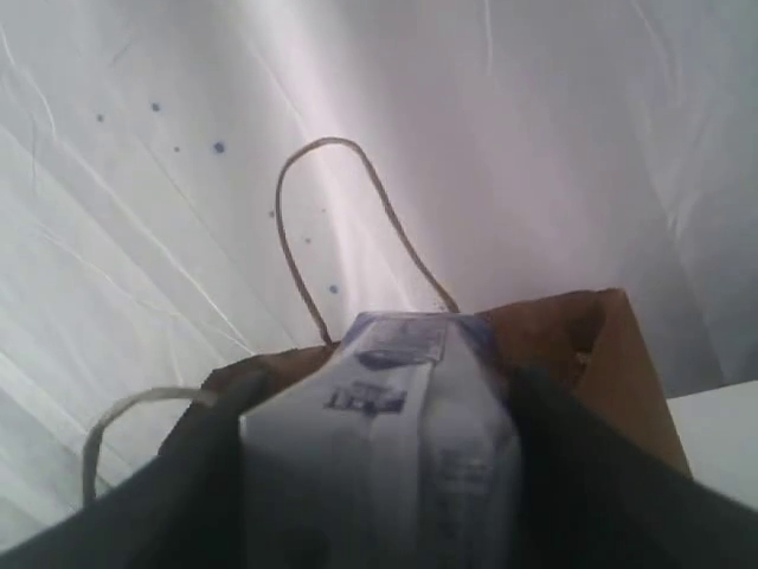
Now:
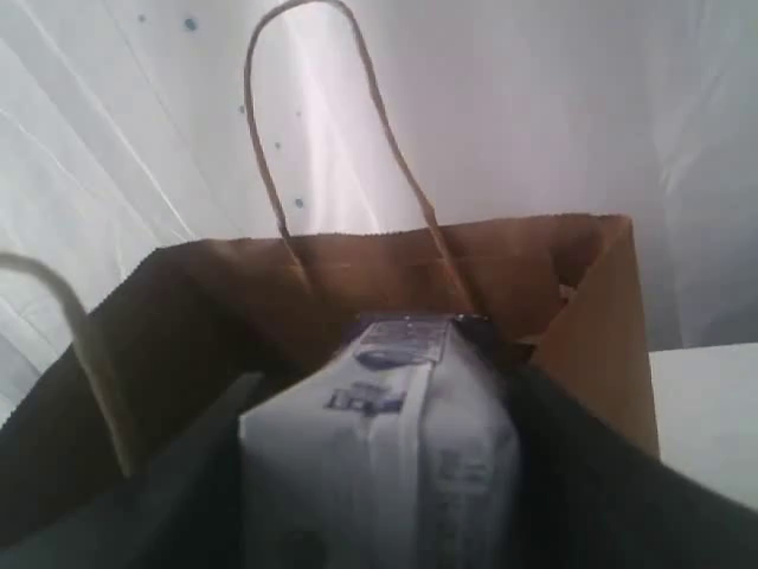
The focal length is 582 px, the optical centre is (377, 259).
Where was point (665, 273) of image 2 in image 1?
[692, 313]
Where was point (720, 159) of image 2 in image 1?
[720, 201]
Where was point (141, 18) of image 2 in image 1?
[176, 149]
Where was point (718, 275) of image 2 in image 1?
[744, 308]
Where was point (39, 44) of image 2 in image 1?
[88, 189]
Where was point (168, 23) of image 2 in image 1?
[199, 155]
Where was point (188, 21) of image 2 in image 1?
[216, 152]
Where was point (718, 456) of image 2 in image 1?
out of view
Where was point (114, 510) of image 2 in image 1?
on the gripper
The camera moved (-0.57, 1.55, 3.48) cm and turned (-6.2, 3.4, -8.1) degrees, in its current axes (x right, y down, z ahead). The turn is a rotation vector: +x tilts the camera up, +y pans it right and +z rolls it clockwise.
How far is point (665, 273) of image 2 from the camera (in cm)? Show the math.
Same point in image 1: (692, 313)
Lens distortion: small
With the camera's turn undone = (692, 313) rotated by (6.2, -3.4, 8.1) degrees = (641, 289)
Shift in x = 641 - 665 = -24 px
Pixels from centre = 641 - 377 = 264 px
Depth = (focal length * move right - pixels from centre * move ahead) / shift = (582 * (-0.57) - 264 * 3.48) / (-24) = (-331.74 - 918.72) / (-24) = -1250.46 / (-24) = 52.1 cm
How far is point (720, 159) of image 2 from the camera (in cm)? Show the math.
Same point in image 1: (720, 201)
Lens distortion: small
With the camera's turn undone = (720, 201) rotated by (6.2, -3.4, 8.1) degrees = (688, 186)
Shift in x = 688 - 720 = -32 px
Pixels from centre = 688 - 377 = 311 px
Depth = (focal length * move right - pixels from centre * move ahead) / shift = (582 * (-0.57) - 311 * 3.48) / (-32) = (-331.74 - 1082.28) / (-32) = -1414.02 / (-32) = 44.2 cm
